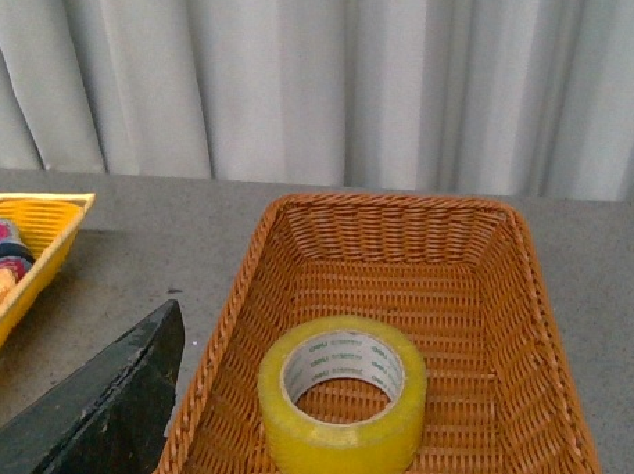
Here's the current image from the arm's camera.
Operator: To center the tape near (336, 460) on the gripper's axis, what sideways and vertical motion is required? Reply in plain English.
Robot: Pointing the fingers straight at the tape calls for a shift of 0.8in to the left and 9.1in down.
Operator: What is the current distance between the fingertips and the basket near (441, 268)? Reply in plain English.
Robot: The distance from the fingertips to the basket near (441, 268) is 17.5in.
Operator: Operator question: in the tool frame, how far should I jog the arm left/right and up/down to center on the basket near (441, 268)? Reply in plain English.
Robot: To line the gripper up with the basket near (441, 268) in its own frame, it should move 3.0in to the right and 10.4in down.
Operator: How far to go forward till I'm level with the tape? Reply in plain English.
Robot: The gripper's remaining advance to be level with the tape is 4.9in.
